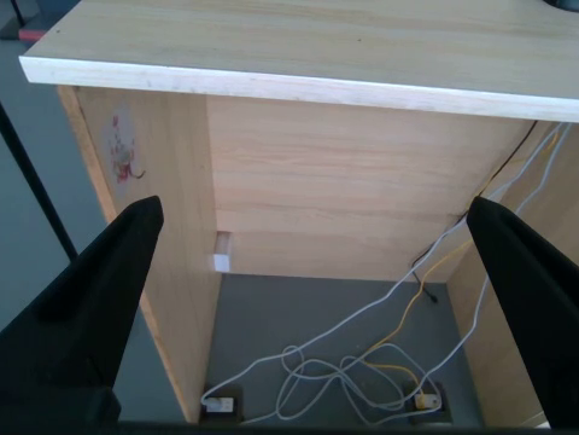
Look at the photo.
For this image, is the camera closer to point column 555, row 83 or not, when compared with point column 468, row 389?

Yes.

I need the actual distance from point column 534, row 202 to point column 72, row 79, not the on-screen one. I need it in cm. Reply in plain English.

That's roughly 95.2 cm.

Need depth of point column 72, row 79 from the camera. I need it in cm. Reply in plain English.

The depth is 28.0 cm.

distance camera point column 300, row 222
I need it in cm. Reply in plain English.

Roughly 110.0 cm from the viewpoint.

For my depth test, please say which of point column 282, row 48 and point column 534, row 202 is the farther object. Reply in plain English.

I'd go with point column 534, row 202.

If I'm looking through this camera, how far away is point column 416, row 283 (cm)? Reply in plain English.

Looks like 127.8 cm.

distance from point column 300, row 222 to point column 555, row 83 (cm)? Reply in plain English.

Around 82.2 cm.

